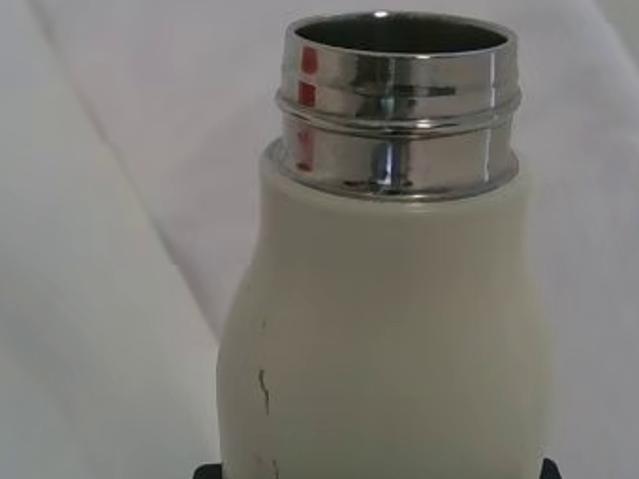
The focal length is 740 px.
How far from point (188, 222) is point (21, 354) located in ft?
0.543

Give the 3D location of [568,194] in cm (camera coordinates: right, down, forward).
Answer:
(13.6, -2.5, 40.0)

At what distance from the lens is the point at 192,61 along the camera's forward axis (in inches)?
18.21

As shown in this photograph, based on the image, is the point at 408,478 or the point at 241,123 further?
the point at 241,123

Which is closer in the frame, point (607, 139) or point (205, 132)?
point (607, 139)

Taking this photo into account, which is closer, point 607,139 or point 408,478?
point 408,478

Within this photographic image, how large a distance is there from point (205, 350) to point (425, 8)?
0.241 metres

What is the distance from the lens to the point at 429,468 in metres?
0.126

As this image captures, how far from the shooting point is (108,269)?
0.416 metres

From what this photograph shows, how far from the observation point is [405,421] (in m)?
0.123

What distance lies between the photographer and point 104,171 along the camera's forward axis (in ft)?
1.540

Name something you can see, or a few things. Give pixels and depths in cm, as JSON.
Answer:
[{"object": "thermos", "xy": [378, 369], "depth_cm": 12.0}]

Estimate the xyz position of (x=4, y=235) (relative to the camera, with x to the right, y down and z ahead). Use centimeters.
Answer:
(-15.1, -0.2, 36.1)

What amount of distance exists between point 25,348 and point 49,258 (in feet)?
0.204

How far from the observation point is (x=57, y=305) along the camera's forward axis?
0.365 m

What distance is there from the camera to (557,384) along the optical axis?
0.412 m

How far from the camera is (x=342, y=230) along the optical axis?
0.377 feet

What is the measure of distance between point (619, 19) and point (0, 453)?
0.383 metres
